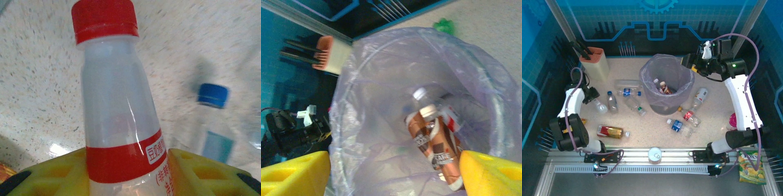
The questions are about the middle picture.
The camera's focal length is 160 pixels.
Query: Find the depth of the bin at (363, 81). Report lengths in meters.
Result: 0.285 meters
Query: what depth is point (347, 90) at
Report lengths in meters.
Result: 0.286 meters
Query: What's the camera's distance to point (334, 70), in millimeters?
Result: 611 millimeters
